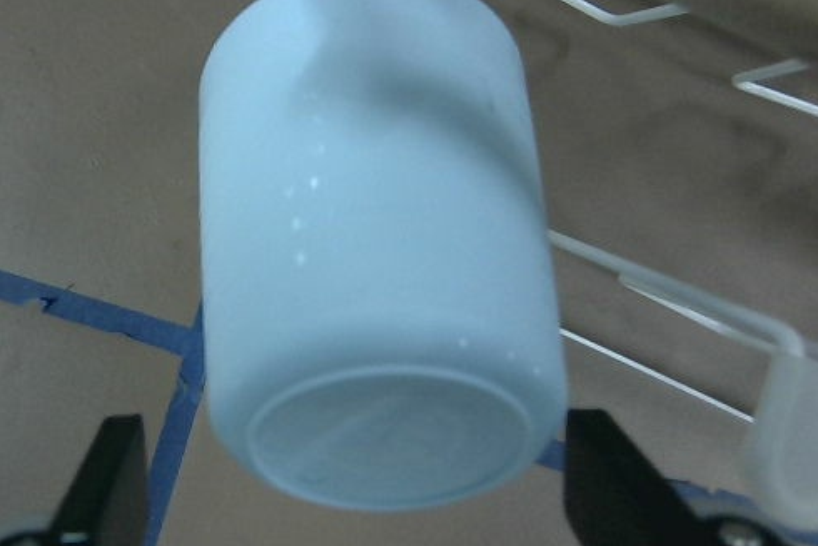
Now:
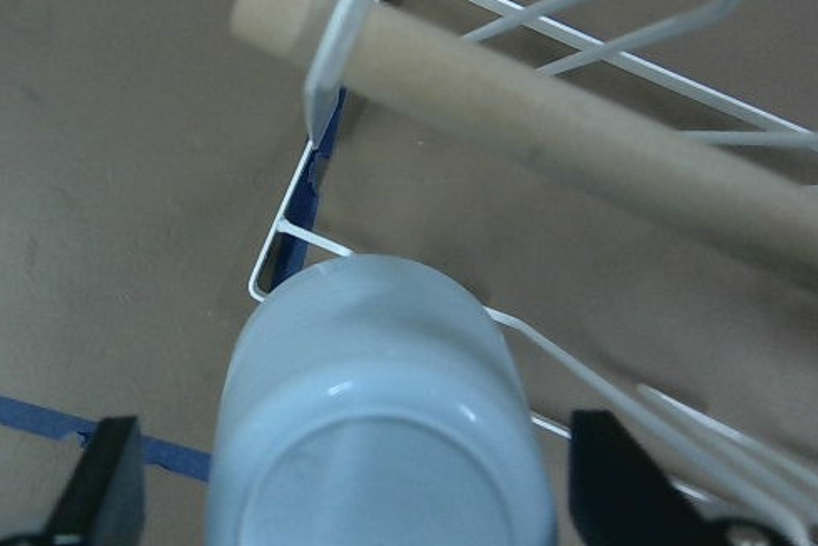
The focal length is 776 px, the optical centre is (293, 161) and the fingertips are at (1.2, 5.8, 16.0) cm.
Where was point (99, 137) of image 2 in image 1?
out of view
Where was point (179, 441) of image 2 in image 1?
[144, 310]
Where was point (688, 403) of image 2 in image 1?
[669, 276]
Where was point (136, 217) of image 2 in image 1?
[107, 80]
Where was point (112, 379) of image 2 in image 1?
[77, 246]
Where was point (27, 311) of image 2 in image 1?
out of view
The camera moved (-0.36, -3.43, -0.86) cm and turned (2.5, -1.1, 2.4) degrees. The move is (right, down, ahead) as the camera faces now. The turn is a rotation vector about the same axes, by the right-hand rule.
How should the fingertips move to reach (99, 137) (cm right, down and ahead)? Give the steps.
Match in image 1: out of view, so can't triangulate
Depth: about 28.3 cm
Right of the camera = (x - centre x) * depth / focal length = (99 - 293) * 28.3 / 776 = -7.1 cm
Down from the camera = (y - centre y) * depth / focal length = (137 - 161) * 28.3 / 776 = -0.9 cm
From the fingertips = (right, down, depth) - fingertips = (-7.1, -0.9, 28.3) - (1.2, 5.8, 16.0) = (-8.3, -6.7, 12.3) cm
Would closing now pinch that exact spot? no
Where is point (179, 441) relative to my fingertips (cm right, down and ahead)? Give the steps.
Match in image 1: (144, 310)
Lens distortion: small
Without the rotation = (144, 310) rotated by (-2.5, 1.1, -2.4) degrees = (165, 351)
Shift in y = 351 - 441 = -90 px
Pixels from centre = 351 - 161 = 190 px
Depth = (focal length * move down - pixels from centre * move ahead) / shift = (776 * (-3.43) - 190 * (-0.86)) / (-90) = (-2661.68 - (-163.4)) / (-90) = -2498.28 / (-90) = 27.8 cm
Right of the camera = (x - centre x) * depth / focal length = (179 - 293) * 27.8 / 776 = -4.1 cm
Down from the camera = (y - centre y) * depth / focal length = (441 - 161) * 27.8 / 776 = 10.0 cm
From the fingertips = (right, down, depth) - fingertips = (-4.1, 10.0, 27.8) - (1.2, 5.8, 16.0) = (-5.3, 4.2, 11.8) cm
Would closing now pinch that exact spot? no
